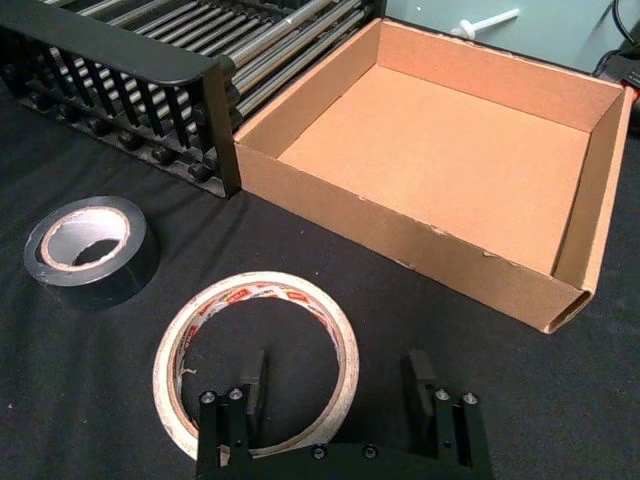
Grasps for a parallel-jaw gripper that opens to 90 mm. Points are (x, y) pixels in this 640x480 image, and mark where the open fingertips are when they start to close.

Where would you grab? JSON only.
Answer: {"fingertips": [[303, 339], [367, 318]]}

